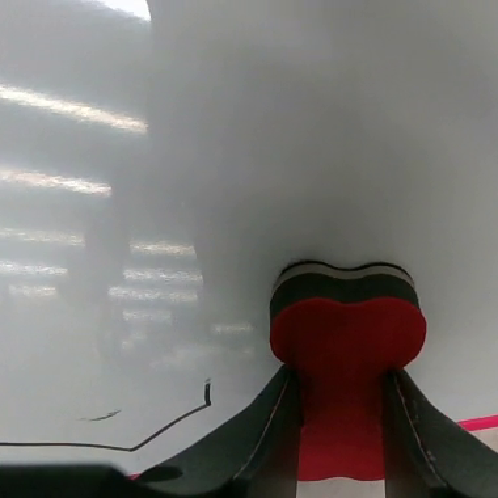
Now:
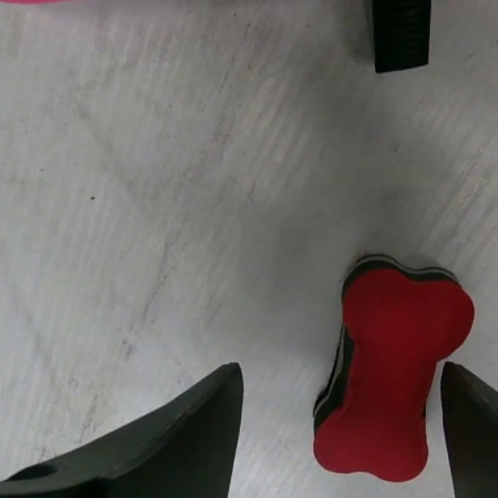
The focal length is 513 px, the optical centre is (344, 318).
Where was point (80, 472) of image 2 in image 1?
on the gripper
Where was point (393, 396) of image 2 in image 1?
out of view
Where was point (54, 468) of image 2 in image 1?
on the gripper
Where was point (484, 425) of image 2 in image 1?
on the gripper
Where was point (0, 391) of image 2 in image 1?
out of view
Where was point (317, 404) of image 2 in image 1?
out of view
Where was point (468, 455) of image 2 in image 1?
on the gripper
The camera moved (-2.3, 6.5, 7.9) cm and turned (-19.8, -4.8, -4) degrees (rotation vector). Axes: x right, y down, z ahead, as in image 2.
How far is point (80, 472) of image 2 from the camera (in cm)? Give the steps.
In image 1: it moves with the camera, so can't triangulate
Depth by eye ~ 7.2 cm
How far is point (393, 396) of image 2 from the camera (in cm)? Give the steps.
In image 1: out of view, so can't triangulate
Depth by eye ~ 15.8 cm
